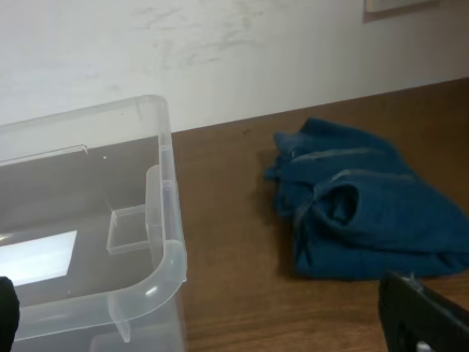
**Question:** Would a gripper starting at the left edge of the image have more or less risk of hitting the container @ (x=33, y=200) than one at the right edge?
**Answer:** More.

**Question:** For someone behind the camera facing the same way, is the container @ (x=33, y=200) on their right-hand side?
**Answer:** No.

